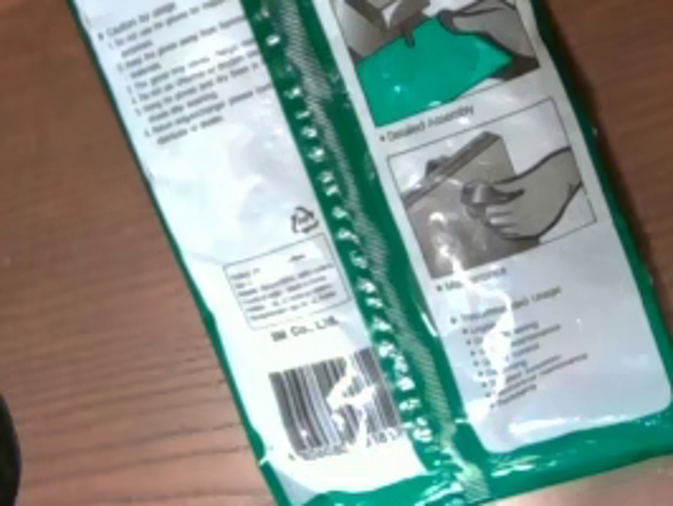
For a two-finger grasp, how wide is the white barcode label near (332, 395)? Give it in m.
I'd put it at 0.04m.
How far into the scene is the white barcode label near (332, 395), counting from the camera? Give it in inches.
It's 10in away.
